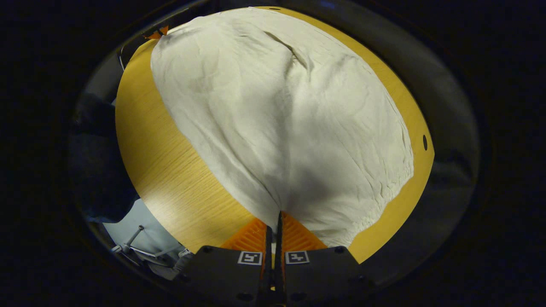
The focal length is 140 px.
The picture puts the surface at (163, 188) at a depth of twelve centimetres.
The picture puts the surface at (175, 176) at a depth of twelve centimetres.
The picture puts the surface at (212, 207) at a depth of twelve centimetres.
